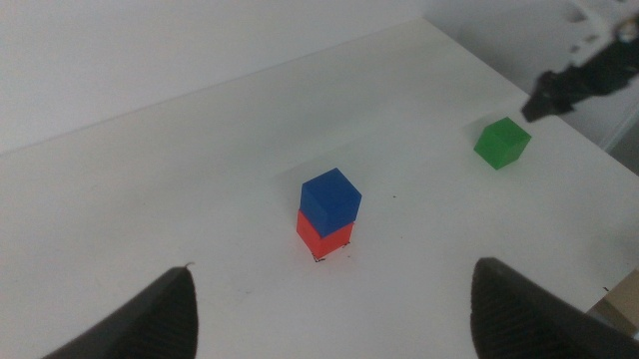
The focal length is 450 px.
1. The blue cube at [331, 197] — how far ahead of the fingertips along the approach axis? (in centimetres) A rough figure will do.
36
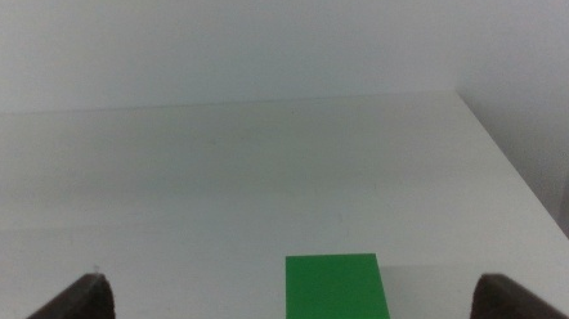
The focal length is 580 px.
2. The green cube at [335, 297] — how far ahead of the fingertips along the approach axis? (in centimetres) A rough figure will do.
16
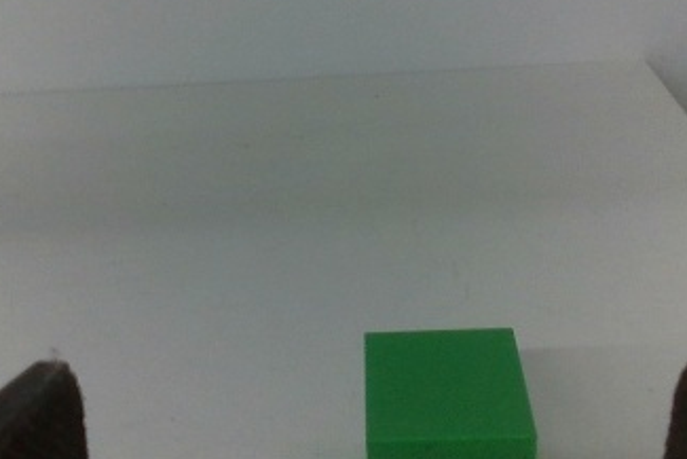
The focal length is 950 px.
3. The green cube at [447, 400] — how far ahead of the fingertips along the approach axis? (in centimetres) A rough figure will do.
16
